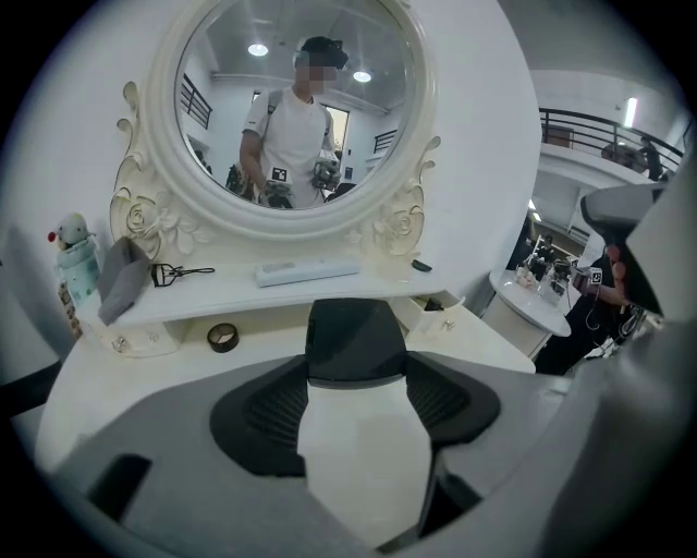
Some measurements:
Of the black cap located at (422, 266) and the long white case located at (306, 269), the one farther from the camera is the black cap.
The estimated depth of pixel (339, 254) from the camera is 13.6 inches.
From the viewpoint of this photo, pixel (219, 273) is 9.0 inches away.
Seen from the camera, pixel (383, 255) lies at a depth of 15.6 inches.
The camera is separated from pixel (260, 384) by 2.0 inches.
